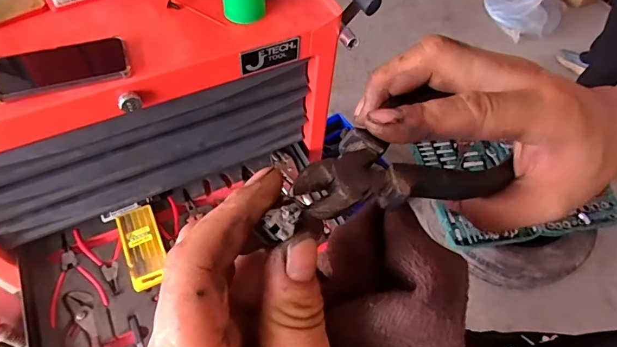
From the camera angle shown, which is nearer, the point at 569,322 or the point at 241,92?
the point at 241,92

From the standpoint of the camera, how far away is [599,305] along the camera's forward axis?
1697 millimetres

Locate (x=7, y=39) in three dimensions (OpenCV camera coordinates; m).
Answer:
(-0.432, -0.192, 0.578)

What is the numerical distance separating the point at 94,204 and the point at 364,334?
678mm

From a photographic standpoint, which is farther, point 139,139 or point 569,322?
point 569,322

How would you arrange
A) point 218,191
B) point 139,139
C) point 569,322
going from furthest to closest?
point 569,322, point 218,191, point 139,139

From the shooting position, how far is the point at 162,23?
615 millimetres

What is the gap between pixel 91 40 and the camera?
574 millimetres

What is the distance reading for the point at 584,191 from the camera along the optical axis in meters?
0.21

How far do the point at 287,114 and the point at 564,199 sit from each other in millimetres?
625

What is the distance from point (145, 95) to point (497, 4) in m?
2.41

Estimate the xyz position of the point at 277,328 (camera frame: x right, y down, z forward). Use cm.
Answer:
(-1.1, 5.4, 14.5)

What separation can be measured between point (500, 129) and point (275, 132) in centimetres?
65.7

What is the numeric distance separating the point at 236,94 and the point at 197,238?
22.50 inches

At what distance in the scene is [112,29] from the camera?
0.59 meters

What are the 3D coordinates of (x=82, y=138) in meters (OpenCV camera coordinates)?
(-0.324, -0.050, 0.581)

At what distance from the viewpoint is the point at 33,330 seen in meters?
0.69

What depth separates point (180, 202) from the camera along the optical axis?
83.8 cm

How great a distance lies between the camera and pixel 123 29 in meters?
0.59

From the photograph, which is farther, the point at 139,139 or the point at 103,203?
the point at 103,203

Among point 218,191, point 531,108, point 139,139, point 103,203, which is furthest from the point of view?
point 218,191

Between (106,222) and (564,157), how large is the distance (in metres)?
0.79

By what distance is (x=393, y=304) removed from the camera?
0.16 meters
